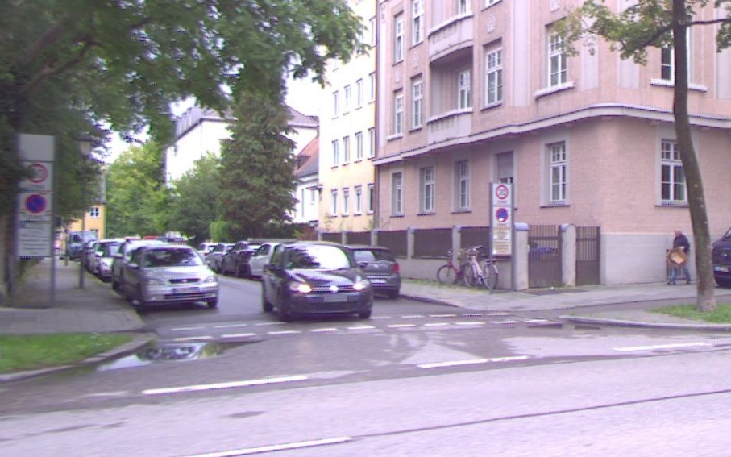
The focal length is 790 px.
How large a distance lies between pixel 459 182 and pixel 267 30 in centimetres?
1750

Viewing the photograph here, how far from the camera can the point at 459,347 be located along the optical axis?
34.7 feet

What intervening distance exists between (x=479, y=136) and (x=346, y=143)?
16240 mm

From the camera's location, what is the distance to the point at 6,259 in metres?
20.5

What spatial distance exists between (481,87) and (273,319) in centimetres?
1657

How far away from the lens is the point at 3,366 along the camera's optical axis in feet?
32.7

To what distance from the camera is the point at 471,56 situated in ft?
95.9

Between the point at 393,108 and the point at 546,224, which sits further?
the point at 393,108

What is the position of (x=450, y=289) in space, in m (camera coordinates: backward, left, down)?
(-21.39, -2.32, 1.58)

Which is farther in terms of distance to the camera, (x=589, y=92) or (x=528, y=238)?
(x=589, y=92)

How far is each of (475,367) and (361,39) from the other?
32.4ft

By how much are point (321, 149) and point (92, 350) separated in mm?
38038

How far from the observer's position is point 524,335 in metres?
11.8

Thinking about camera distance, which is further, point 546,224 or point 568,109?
point 546,224

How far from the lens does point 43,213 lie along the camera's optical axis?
1778cm

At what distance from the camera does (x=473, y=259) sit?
75.9 ft

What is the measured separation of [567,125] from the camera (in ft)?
79.5

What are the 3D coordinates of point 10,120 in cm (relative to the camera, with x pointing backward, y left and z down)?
(-1965, 778, -234)

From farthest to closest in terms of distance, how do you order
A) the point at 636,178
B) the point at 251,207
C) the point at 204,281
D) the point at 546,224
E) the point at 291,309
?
the point at 251,207, the point at 546,224, the point at 636,178, the point at 204,281, the point at 291,309

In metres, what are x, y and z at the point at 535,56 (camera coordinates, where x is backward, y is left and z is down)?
(-26.00, -5.67, -5.56)

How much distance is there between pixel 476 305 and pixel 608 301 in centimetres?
306

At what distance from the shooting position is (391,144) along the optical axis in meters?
37.7

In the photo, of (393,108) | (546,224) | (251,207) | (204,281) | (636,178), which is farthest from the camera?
(251,207)
